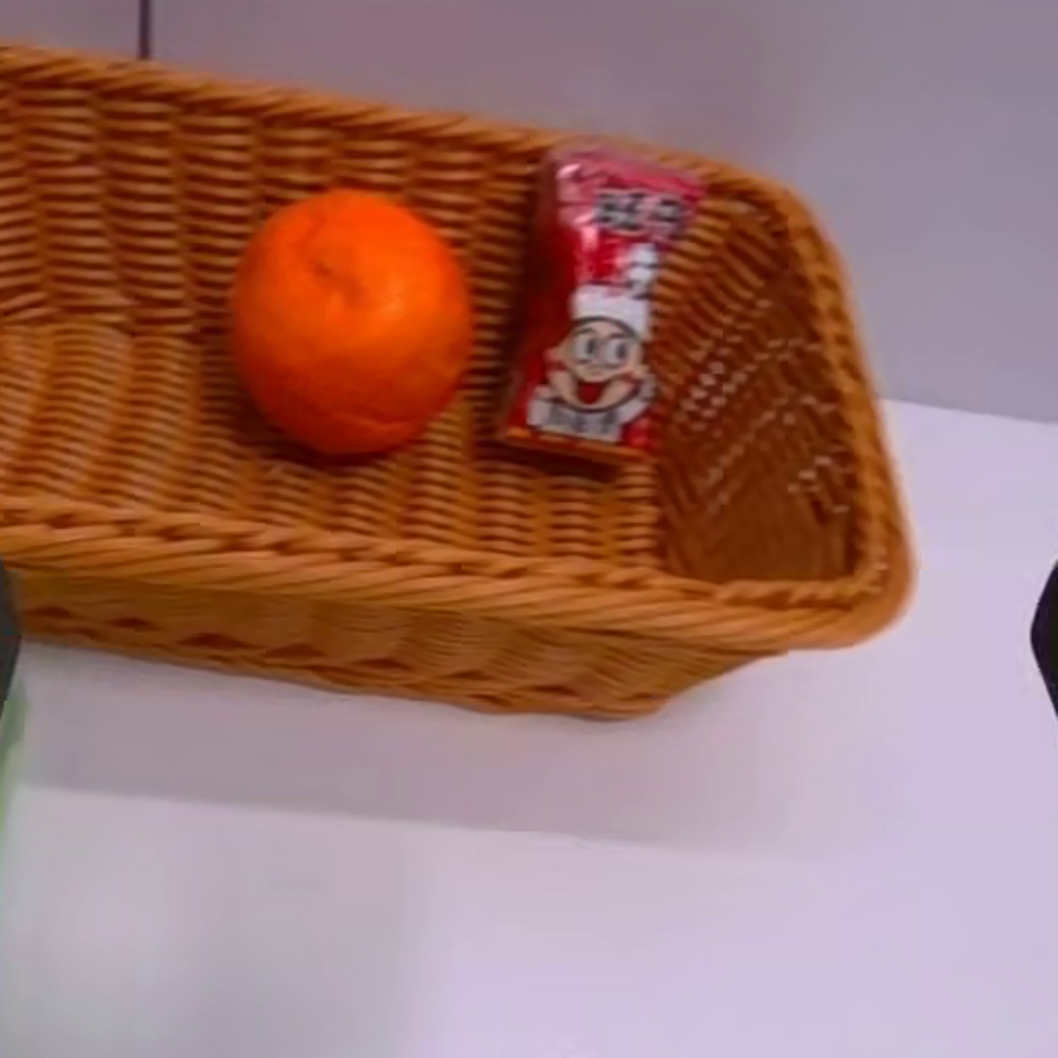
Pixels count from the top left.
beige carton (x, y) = not visible
pixel of the red drink carton = [595, 313]
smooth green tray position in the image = not in this picture
